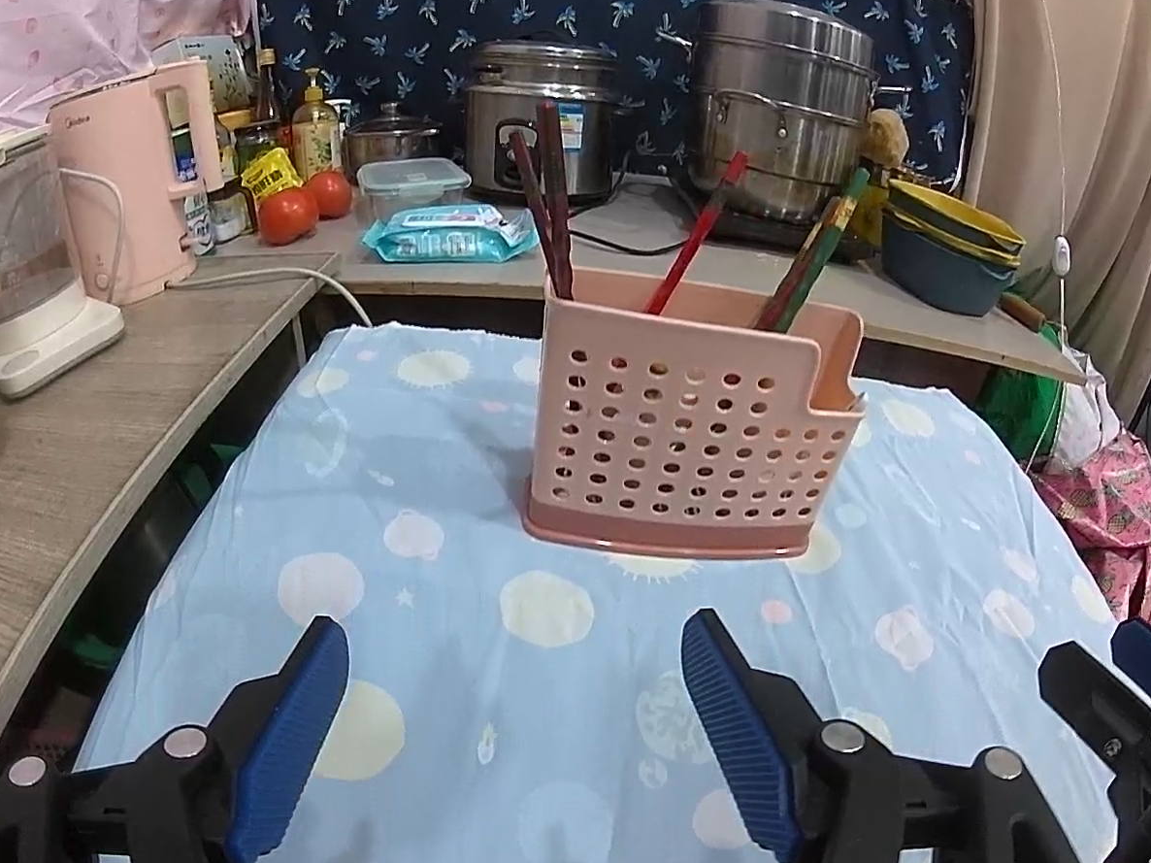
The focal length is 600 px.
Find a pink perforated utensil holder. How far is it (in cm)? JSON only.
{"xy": [685, 442], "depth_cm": 30.2}
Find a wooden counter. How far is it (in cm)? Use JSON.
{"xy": [54, 463], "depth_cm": 32.0}
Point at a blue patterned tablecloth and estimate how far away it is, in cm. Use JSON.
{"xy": [509, 705], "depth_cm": 26.4}
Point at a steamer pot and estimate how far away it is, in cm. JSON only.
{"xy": [782, 114], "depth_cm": 63.3}
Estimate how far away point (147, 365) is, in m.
0.42
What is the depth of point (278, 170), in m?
0.83
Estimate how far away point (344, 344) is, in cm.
52.9
